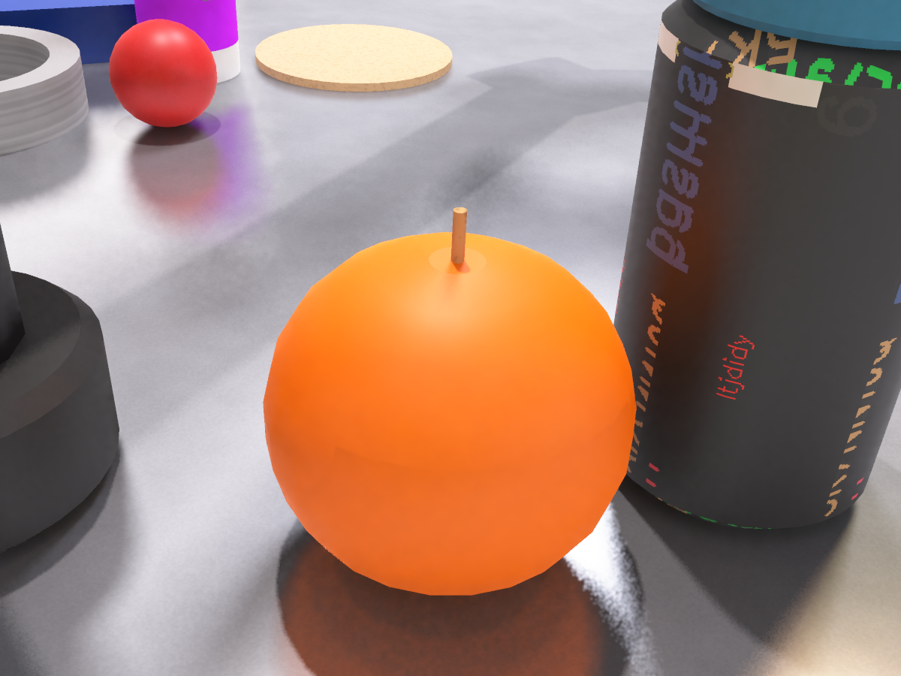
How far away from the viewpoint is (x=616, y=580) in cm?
20.9

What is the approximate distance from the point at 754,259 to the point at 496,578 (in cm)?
7.6

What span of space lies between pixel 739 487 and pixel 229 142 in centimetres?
27.0

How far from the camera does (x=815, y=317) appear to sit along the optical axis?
0.19 meters

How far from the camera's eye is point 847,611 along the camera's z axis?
0.670 ft

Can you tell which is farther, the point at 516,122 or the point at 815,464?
the point at 516,122

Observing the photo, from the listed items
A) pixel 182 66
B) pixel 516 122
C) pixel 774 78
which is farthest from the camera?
pixel 516 122

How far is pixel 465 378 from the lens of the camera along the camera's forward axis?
0.17 m

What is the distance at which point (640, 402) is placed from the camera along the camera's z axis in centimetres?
21.7

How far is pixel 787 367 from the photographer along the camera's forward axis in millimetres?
193

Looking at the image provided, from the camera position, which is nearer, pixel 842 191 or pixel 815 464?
pixel 842 191

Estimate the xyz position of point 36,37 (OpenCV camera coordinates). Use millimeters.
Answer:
(-181, -131, 430)

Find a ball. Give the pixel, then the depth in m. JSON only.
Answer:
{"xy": [163, 73], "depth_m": 0.385}

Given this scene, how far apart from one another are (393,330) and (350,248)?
0.17 meters

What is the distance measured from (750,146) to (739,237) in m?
0.02

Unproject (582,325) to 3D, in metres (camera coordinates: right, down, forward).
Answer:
(0.024, -0.002, 0.178)

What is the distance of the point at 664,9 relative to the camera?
613 mm

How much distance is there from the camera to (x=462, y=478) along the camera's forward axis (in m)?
0.16
